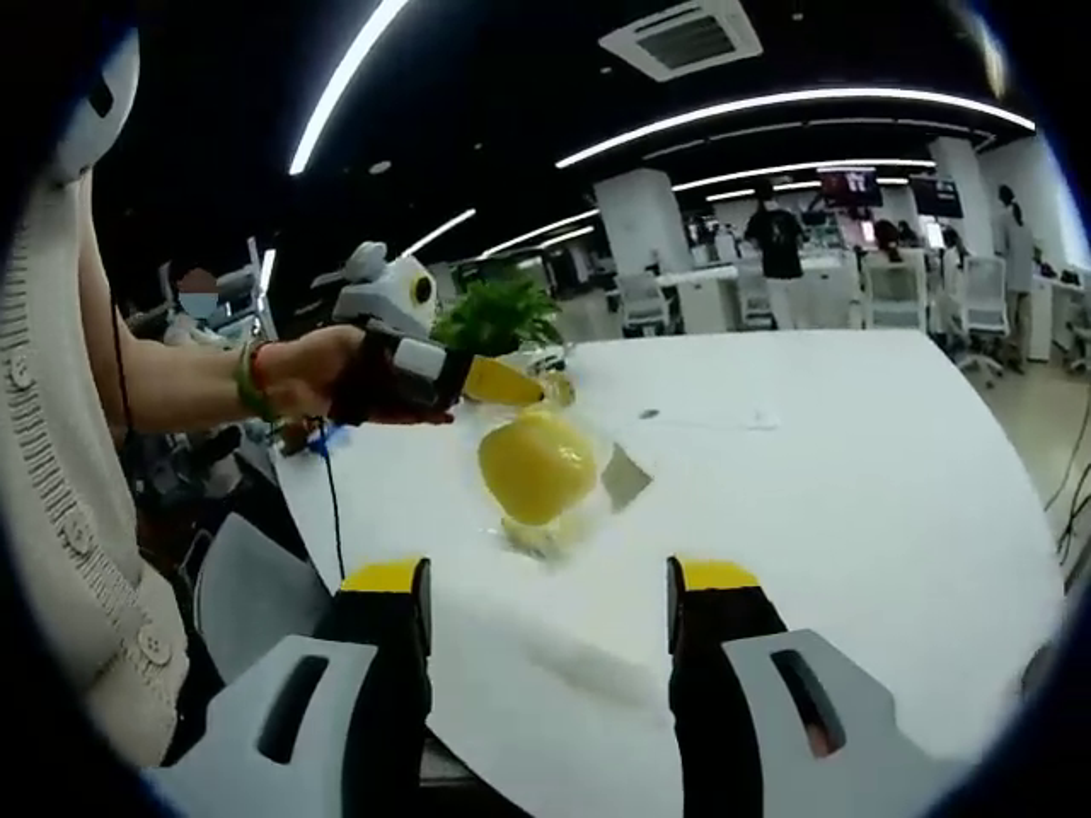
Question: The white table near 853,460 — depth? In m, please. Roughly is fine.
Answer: 0.34 m

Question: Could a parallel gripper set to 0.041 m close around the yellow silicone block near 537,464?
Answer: nope

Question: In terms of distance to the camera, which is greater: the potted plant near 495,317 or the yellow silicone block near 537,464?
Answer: the potted plant

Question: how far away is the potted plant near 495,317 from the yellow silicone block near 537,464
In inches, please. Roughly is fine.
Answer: 28 in

